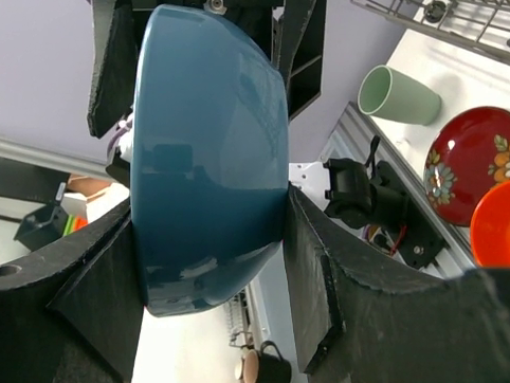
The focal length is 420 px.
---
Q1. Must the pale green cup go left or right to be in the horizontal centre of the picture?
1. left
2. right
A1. 1

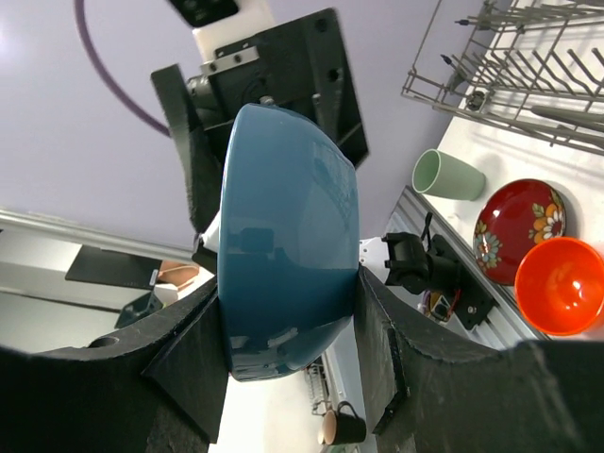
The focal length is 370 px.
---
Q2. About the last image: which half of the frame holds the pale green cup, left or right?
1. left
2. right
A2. 2

